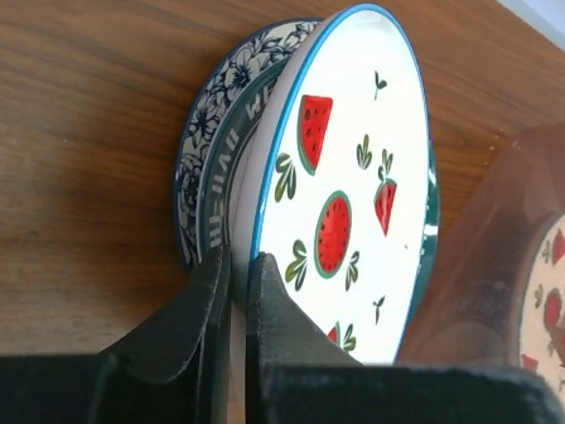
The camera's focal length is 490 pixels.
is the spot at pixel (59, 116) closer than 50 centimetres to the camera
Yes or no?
yes
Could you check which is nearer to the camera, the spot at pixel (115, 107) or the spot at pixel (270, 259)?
the spot at pixel (270, 259)
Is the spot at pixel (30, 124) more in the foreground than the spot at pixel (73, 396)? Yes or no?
no
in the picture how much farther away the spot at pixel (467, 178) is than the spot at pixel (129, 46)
19.9 centimetres
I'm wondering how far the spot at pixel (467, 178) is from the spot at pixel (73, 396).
45.2 centimetres
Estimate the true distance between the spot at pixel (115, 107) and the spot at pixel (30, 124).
4.1 centimetres
